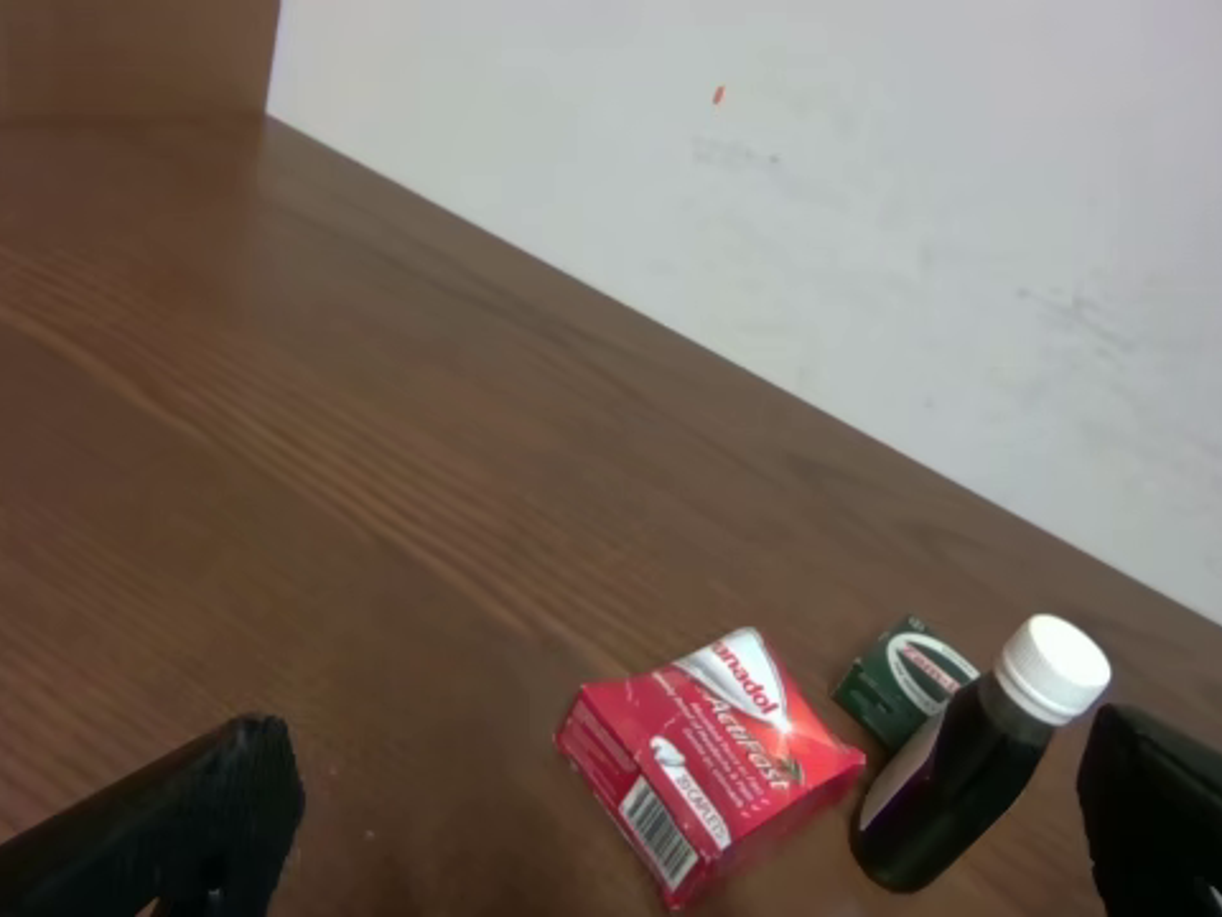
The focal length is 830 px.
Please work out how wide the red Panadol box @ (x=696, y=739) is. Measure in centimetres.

8.2 centimetres

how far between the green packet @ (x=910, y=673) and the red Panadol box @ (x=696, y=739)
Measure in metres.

0.132 metres

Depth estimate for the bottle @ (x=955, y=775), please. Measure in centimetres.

27.4 centimetres

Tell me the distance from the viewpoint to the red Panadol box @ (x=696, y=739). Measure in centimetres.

27.2 centimetres

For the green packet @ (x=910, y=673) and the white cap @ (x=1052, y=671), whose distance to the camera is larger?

the green packet

